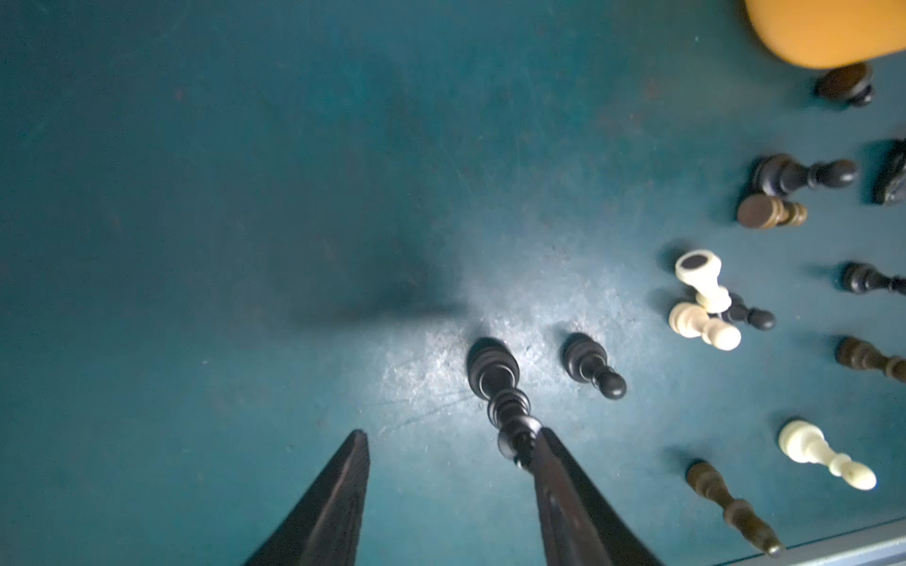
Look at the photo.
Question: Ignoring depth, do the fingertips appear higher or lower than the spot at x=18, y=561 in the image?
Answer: The fingertips are higher in the image.

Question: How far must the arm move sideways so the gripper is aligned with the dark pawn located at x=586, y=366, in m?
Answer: Looks like 0.065 metres to the right.

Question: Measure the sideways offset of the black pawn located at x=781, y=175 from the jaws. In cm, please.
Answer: Maybe 15.1 centimetres to the right.

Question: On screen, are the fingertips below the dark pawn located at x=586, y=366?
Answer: Yes.

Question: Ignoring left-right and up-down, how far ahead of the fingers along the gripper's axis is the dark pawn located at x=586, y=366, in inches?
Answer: Around 2.1 inches to go.

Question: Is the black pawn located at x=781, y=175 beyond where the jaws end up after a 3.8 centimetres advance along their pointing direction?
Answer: Yes

